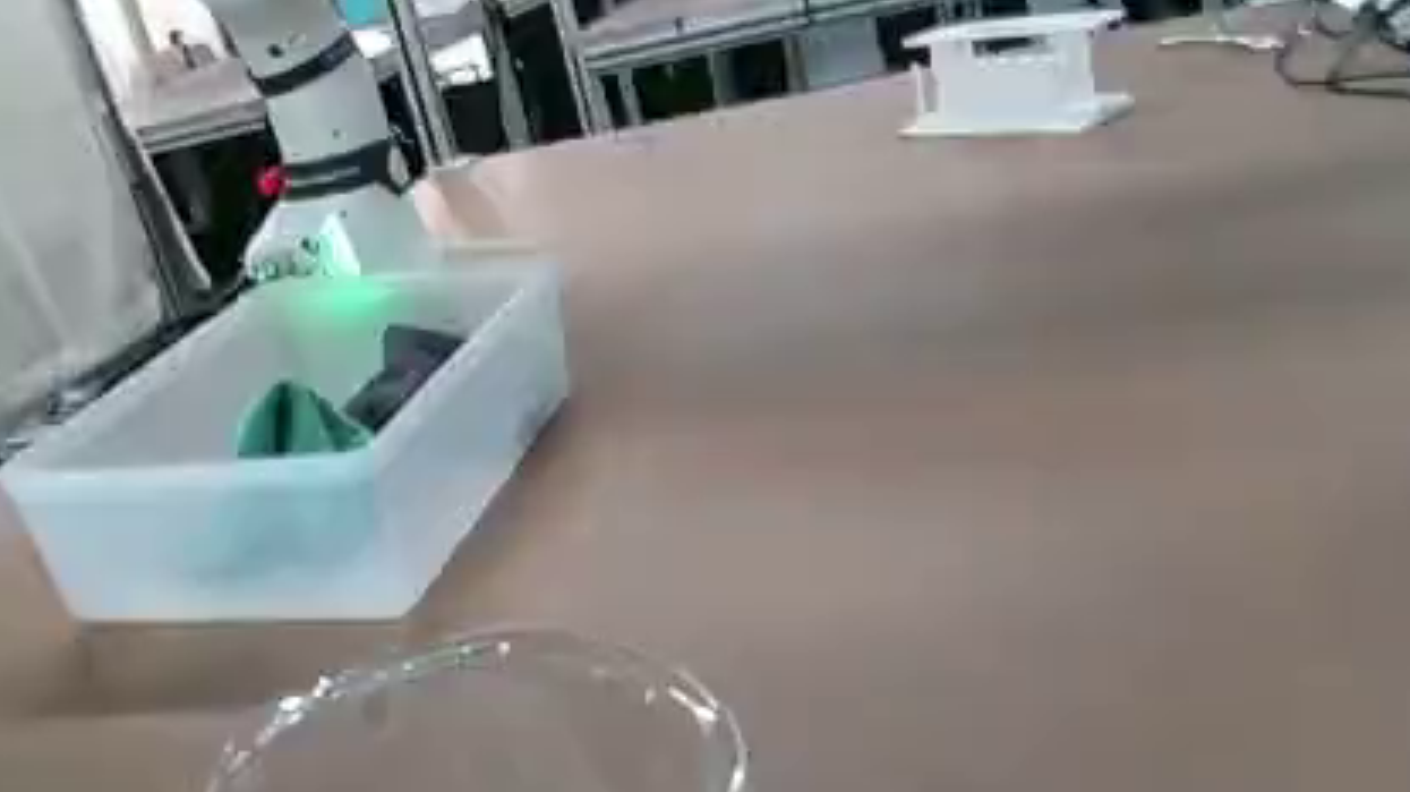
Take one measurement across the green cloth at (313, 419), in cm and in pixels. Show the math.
Actual size ≈ 6.4 cm
Edges: (246, 419), (351, 419)
Apparent size = 351 − 246 = 105 px
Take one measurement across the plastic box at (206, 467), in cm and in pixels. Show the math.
Actual size ≈ 33.5 cm
Edges: (11, 497), (548, 417)
Apparent size = √((548 − 11)² + (497 − 417)²) = 543 px
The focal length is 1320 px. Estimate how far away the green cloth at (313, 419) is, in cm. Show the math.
Distance = focal length × actual size / apparent size = 1320 × 6.4 / 105 = 80.5 cm
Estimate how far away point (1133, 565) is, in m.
0.579
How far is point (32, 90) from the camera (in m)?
2.001
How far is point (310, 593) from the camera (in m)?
0.712
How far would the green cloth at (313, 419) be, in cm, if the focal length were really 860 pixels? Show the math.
Distance = focal length × actual size / apparent size = 860 × 6.4 / 105 = 52.4 cm
